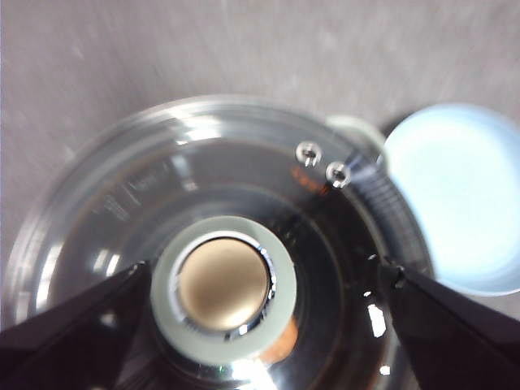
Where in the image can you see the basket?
I don't see the basket anywhere in the frame.
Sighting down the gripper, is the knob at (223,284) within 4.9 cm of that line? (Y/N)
Y
